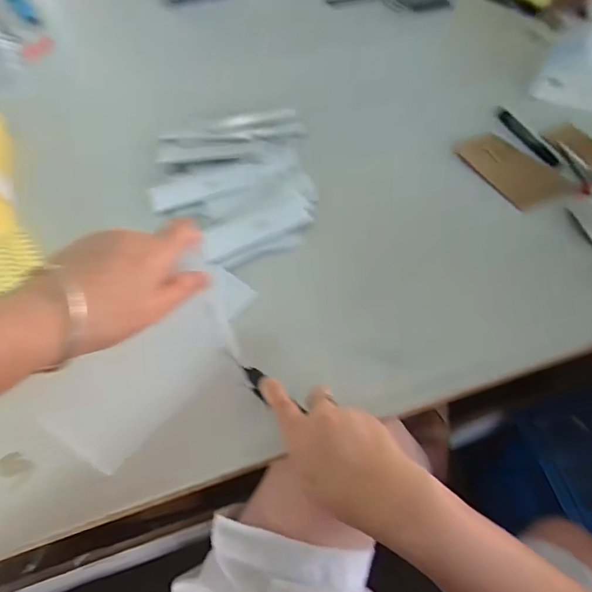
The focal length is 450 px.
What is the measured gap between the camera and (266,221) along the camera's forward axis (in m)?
0.529

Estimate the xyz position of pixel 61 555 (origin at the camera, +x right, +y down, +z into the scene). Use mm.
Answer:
(-384, 424, 739)

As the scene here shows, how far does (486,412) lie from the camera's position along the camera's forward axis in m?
0.885

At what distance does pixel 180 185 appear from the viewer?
1.925 feet

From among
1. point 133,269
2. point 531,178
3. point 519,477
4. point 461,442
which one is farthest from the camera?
point 461,442

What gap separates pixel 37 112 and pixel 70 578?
769mm

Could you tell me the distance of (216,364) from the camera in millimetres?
436

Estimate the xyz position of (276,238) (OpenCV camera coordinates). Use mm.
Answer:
(-22, -67, 527)

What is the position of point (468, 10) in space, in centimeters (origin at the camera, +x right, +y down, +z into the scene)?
(35.3, -58.6, 92.8)

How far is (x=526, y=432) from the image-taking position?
0.811 meters

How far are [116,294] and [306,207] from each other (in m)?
0.317

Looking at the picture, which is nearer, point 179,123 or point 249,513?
point 249,513

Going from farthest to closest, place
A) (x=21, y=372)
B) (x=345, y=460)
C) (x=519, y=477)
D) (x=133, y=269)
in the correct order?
(x=519, y=477) → (x=345, y=460) → (x=133, y=269) → (x=21, y=372)

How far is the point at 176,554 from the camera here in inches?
30.00

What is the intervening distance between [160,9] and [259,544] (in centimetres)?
109.0

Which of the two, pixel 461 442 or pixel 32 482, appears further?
pixel 461 442

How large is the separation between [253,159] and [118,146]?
28.3 centimetres

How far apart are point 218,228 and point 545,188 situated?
403mm

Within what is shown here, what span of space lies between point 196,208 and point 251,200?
7.0cm

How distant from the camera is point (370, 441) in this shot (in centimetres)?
32.1

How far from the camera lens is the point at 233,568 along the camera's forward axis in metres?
0.410

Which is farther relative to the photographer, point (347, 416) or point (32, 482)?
point (32, 482)

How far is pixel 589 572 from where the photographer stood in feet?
1.635
